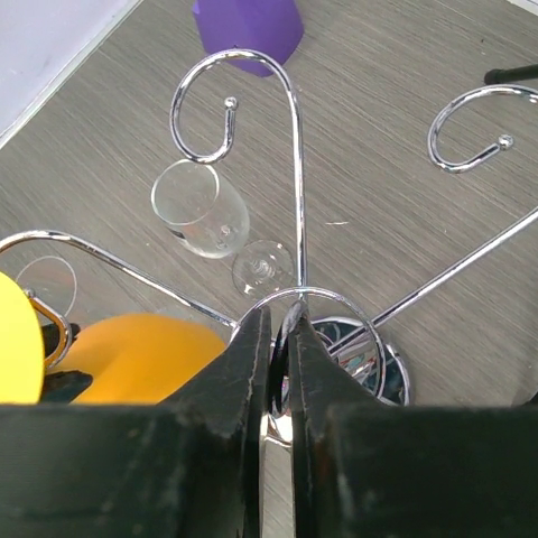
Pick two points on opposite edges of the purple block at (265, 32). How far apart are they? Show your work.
Real size ≈ 12.6 cm
Endpoints: (198, 32), (303, 32)
Size in the image = 303 - 198 = 105 px
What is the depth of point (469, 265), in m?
0.480
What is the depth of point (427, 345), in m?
0.475
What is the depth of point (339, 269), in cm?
51.3
